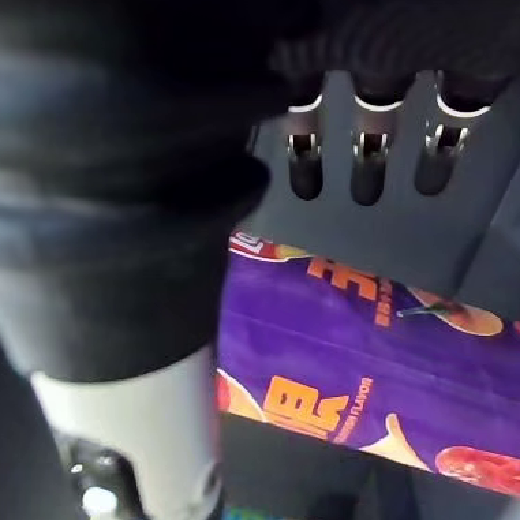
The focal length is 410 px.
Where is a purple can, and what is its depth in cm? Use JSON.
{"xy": [337, 354], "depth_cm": 12.4}
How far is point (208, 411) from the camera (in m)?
0.08
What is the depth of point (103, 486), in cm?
7.3
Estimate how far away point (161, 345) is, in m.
0.06
